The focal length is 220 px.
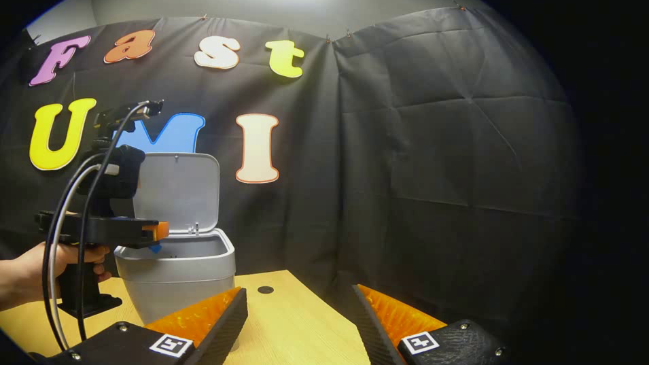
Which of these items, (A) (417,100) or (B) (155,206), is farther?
(A) (417,100)

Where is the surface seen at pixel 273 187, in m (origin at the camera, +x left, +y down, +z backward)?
(0.193, 0.019, -0.803)

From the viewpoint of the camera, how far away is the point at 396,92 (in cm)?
78.3

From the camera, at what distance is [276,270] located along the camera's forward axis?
81.3 centimetres

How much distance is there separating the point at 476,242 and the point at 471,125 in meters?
0.441

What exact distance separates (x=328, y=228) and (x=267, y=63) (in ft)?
2.879

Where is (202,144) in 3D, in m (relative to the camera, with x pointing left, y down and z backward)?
(0.408, -0.156, -0.642)

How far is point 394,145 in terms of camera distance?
79.6 centimetres

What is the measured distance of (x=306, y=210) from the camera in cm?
88.2

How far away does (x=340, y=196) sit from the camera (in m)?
0.980

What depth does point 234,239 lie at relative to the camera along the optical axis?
0.708 meters

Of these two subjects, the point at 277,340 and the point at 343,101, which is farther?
the point at 343,101

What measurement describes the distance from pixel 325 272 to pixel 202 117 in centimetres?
91.2

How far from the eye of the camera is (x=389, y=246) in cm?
78.8

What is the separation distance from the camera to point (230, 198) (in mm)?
702

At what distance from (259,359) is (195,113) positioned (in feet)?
2.784

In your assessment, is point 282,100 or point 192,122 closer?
point 192,122
